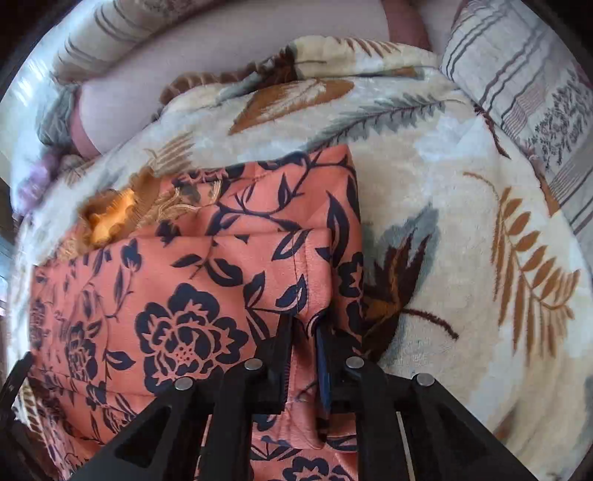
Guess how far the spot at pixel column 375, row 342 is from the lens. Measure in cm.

Approx. 10.7 cm

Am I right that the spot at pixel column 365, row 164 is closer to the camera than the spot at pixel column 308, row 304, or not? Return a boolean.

False

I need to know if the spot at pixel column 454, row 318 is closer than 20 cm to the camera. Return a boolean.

True

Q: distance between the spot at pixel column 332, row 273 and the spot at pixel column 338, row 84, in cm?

Approx. 26.5 cm

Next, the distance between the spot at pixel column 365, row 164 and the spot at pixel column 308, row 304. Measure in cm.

Approx. 11.7 cm

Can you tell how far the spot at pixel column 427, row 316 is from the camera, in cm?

Approx. 10.4 cm

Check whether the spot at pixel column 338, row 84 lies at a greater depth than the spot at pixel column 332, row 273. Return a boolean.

True

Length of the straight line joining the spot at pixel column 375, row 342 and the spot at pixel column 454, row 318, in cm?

Approx. 4.6 cm

